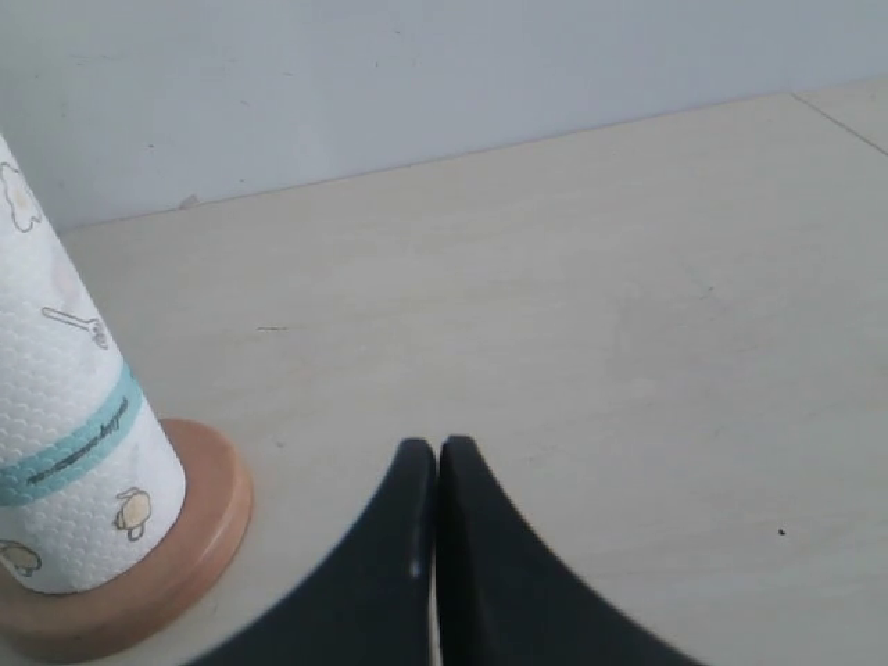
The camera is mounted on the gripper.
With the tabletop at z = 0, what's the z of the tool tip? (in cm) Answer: 16.7
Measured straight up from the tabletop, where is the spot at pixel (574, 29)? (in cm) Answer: 9.5
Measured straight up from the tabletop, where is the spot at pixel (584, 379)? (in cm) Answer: 0.0
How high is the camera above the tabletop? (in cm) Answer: 26.0
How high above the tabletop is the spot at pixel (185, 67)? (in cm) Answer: 12.8
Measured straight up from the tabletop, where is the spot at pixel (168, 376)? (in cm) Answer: 0.0
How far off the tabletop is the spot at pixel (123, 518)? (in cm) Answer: 4.5
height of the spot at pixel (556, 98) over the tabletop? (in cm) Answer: 3.7
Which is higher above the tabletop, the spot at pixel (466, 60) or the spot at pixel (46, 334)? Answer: spot at pixel (46, 334)
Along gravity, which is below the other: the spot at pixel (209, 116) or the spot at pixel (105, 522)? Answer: spot at pixel (105, 522)
